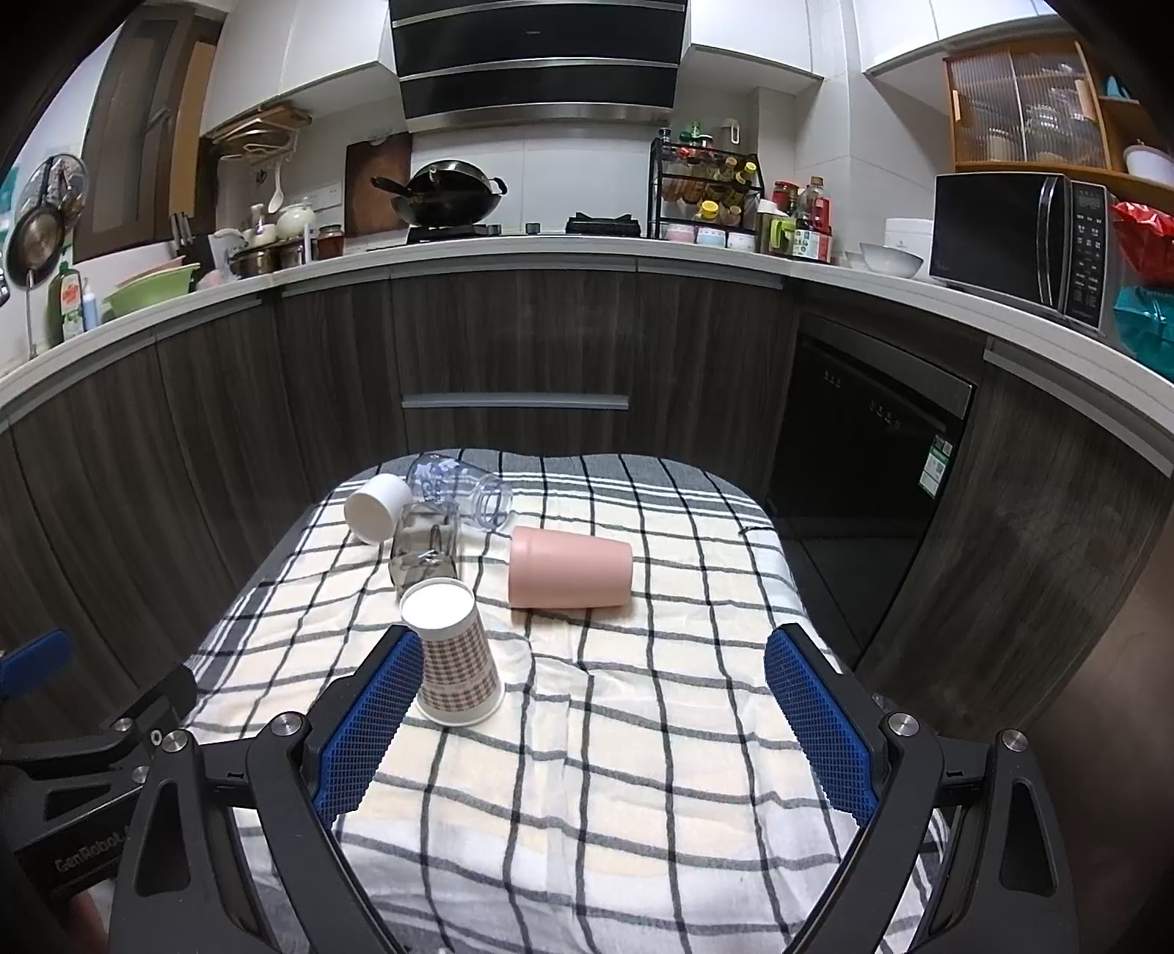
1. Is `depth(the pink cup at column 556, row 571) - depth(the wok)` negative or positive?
Negative
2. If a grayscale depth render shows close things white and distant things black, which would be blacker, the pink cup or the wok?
The wok
